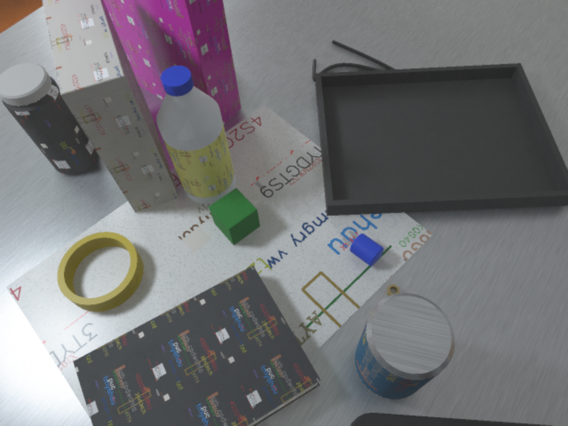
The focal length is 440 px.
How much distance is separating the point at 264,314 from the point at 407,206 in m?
0.222

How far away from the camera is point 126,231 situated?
56.2 cm

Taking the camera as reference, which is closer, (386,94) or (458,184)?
(458,184)

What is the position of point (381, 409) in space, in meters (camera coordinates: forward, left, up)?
(0.445, -0.097, -0.197)

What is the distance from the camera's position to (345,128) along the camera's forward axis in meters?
0.632

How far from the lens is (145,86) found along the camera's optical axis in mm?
685

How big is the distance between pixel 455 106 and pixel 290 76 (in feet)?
0.825

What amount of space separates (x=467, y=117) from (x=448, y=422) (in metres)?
0.408

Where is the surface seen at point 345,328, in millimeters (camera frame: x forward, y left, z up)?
(488, -68, -127)

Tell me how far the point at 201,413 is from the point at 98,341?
15.2cm

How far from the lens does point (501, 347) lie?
471 mm

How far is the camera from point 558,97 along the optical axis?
651 millimetres

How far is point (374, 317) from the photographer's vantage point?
0.382 metres

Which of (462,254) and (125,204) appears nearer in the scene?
(462,254)

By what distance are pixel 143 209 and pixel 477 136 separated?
462 mm

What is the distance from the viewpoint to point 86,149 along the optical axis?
1.949 feet

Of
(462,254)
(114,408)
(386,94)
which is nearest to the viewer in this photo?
(114,408)

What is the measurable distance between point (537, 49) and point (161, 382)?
726 millimetres

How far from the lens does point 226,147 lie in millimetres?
529

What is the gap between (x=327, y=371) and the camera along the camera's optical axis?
0.466 metres

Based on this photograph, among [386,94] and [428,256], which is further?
[386,94]

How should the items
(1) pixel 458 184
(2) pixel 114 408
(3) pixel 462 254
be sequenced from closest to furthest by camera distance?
(2) pixel 114 408 → (3) pixel 462 254 → (1) pixel 458 184

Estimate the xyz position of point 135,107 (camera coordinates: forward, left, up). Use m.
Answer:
(0.441, 0.148, 0.104)
